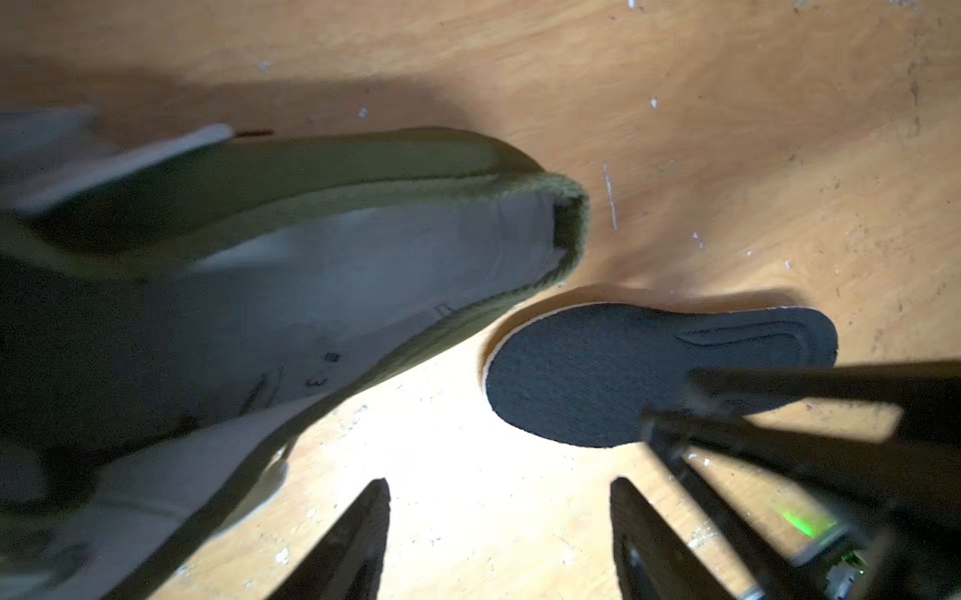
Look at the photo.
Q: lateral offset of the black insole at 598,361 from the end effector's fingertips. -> Probably 5.9 centimeters to the right.
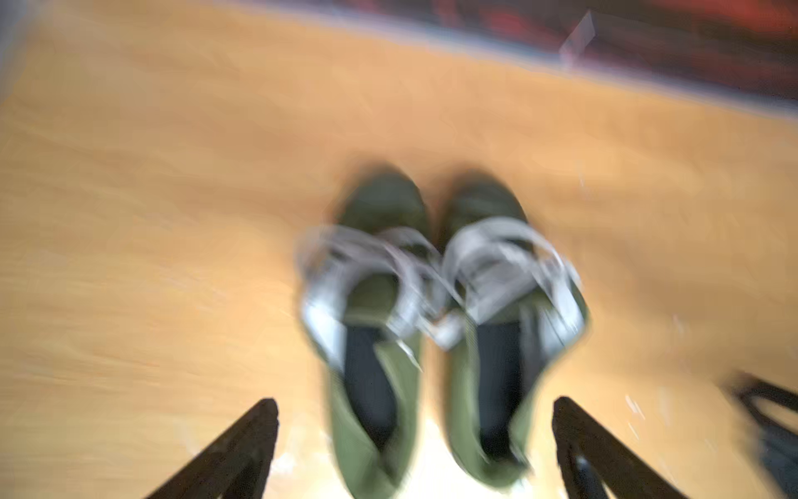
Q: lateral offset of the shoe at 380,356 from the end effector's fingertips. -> Probably 2.1 centimeters to the left.
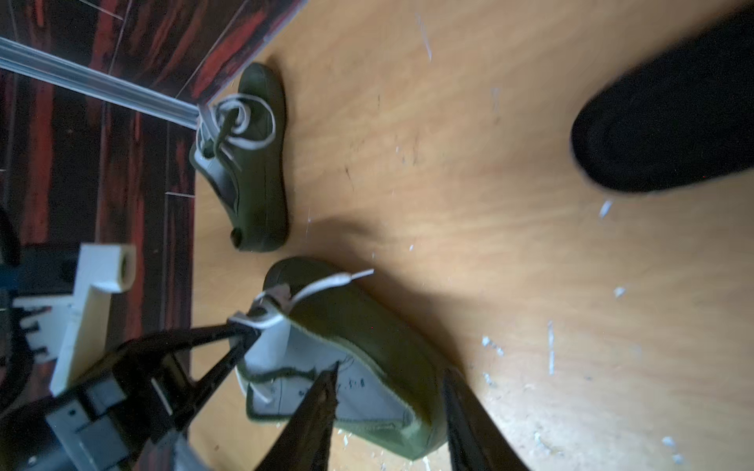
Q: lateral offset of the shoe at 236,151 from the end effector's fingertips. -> Probably 18.0 centimeters to the left.
